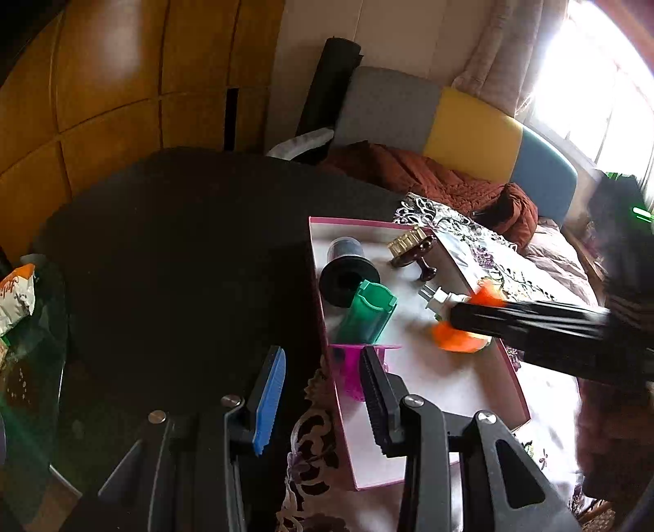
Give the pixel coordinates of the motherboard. I'd need a view that shows the motherboard, and this one doesn't.
What is the distance between the camera and the spot at (109,303)? 0.211m
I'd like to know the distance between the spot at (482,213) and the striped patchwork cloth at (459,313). This photo doesn't show any striped patchwork cloth.
What distance is the tray at (509,376) from the camera at? 0.191m
